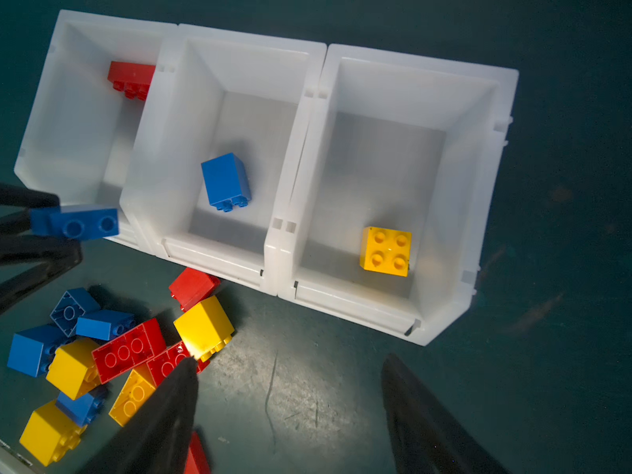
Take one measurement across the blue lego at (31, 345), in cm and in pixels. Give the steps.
Real size: about 4.5 cm
Opposite edges: (15, 333), (51, 361)
Size in pixels = sqrt((51 - 15)^2 + (361 - 333)^2) = 46 px
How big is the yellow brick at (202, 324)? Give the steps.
Real size: about 4.3 cm
Opposite edges: (192, 307), (218, 351)
Size in pixels = sqrt((218 - 192)^2 + (351 - 307)^2) = 51 px
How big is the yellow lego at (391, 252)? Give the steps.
Real size: about 3.6 cm
Opposite edges: (361, 247), (409, 255)
Size in pixels = sqrt((409 - 361)^2 + (255 - 247)^2) = 49 px
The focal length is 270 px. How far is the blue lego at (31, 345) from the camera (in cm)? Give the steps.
Distance = focal length * real size / size in pixels = 270 * 4.5 / 46 = 26.4 cm
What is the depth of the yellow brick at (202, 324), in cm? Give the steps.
Distance = focal length * real size / size in pixels = 270 * 4.3 / 51 = 22.8 cm
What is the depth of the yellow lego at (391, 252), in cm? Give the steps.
Distance = focal length * real size / size in pixels = 270 * 3.6 / 49 = 19.8 cm
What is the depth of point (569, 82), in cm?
22.8
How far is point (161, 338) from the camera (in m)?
0.268
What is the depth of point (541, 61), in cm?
23.3
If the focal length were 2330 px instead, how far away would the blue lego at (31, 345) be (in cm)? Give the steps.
Distance = focal length * real size / size in pixels = 2330 * 4.5 / 46 = 227.9 cm
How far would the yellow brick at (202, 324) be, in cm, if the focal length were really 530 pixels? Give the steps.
Distance = focal length * real size / size in pixels = 530 * 4.3 / 51 = 44.7 cm
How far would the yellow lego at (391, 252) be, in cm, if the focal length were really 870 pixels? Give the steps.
Distance = focal length * real size / size in pixels = 870 * 3.6 / 49 = 63.9 cm
